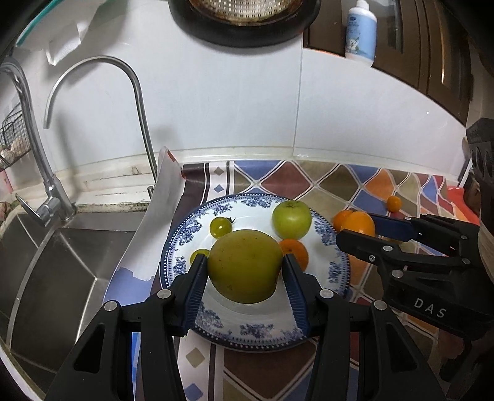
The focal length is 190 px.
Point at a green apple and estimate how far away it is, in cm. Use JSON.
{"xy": [292, 217], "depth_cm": 21.2}
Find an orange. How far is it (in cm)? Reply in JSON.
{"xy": [294, 247], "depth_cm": 18.7}
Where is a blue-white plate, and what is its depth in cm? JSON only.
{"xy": [263, 326], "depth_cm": 14.9}
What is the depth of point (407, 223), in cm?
11.5
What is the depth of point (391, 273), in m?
0.076
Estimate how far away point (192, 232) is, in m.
0.238
